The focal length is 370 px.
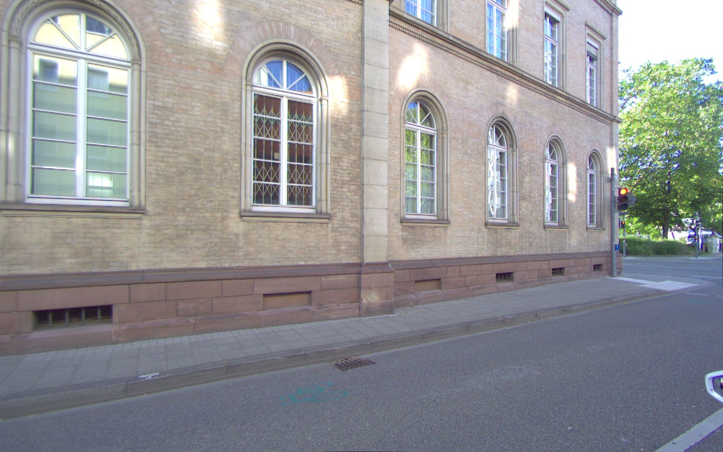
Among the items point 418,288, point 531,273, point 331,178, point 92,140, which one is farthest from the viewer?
point 531,273

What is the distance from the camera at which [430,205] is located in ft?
29.1

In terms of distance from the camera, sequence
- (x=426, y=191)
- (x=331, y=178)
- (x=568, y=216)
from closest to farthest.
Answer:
(x=331, y=178), (x=426, y=191), (x=568, y=216)

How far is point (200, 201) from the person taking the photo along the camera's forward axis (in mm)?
5657

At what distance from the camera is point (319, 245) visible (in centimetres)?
661

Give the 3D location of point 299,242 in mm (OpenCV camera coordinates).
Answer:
(-1111, 229, 6398)

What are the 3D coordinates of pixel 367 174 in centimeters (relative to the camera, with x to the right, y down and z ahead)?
(6, -97, 696)

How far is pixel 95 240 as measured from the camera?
5029 millimetres

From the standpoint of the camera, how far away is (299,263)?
6395 millimetres

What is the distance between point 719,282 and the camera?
12.3 m

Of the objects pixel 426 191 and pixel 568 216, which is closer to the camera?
pixel 426 191

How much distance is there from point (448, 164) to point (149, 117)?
6.17m

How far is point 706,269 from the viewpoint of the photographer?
1646 cm

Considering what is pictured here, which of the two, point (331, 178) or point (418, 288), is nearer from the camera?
point (331, 178)

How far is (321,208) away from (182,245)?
2301 millimetres

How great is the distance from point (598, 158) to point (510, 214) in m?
6.34

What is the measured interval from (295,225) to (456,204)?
14.3 feet

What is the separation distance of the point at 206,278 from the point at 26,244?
7.09 ft

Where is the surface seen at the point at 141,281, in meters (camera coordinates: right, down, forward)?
(-3.15, 0.71, 5.24)

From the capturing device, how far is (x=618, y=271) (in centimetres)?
1501

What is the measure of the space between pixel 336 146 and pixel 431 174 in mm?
2957

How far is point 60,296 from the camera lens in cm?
476

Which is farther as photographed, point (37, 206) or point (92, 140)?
point (92, 140)
